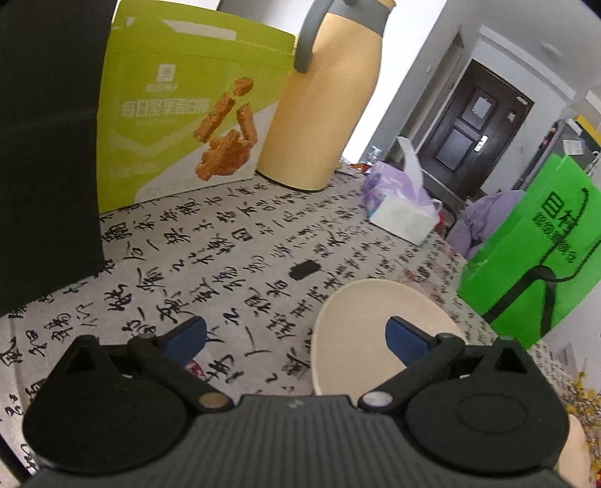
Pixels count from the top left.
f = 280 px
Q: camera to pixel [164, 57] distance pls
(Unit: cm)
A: 17.3 cm
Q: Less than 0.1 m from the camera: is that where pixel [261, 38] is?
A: no
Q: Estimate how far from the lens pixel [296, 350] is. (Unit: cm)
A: 22.0 cm
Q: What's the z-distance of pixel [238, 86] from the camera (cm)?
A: 25.4 cm
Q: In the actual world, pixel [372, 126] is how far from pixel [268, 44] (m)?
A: 2.560 m
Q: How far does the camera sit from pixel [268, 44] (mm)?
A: 240 mm
